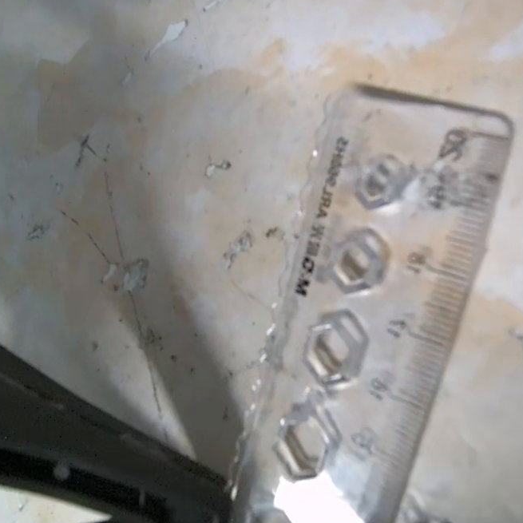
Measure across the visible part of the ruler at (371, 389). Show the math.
Physical span: about 3.2 cm
Edge pixels: (262, 361), (431, 405)
Span in pixels = sqrt((431 - 262)^2 + (405 - 361)^2) = 175 px
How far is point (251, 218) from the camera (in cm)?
10.8
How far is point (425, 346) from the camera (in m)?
0.09
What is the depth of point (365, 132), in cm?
9.4
